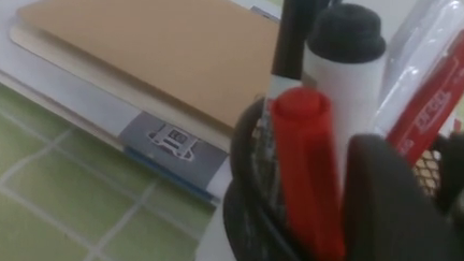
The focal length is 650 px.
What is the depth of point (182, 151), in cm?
28.4
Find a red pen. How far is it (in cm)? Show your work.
Location: (438, 97)
Opposite edges: (432, 73), (463, 95)
Apparent size = √((463 - 432)² + (95 - 73)²) = 38 px
Physical size ≈ 1.1 cm
Distance from the camera = focal length × physical size / apparent size = 650 × 1.1 / 38 = 18.8 cm
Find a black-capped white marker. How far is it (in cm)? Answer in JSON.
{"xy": [345, 61], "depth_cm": 13.3}
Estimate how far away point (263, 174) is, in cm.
15.9
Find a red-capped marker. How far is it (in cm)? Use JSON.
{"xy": [304, 169], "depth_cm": 13.0}
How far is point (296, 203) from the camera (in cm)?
13.5
